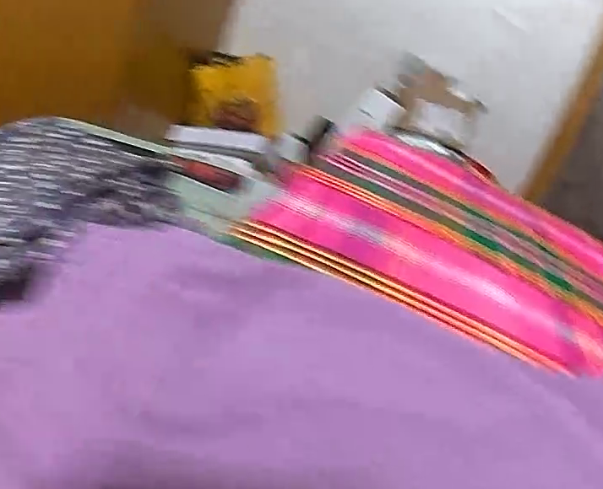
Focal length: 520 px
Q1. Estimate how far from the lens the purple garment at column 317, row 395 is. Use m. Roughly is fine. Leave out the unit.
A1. 0.18

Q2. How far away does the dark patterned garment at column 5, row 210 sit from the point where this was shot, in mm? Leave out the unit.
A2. 323

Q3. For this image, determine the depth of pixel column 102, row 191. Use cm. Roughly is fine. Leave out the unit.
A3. 40

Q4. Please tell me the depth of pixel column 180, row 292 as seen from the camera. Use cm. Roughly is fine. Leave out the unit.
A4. 19

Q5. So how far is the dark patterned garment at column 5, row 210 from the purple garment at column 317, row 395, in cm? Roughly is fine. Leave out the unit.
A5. 27

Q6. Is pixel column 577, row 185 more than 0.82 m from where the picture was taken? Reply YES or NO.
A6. YES.

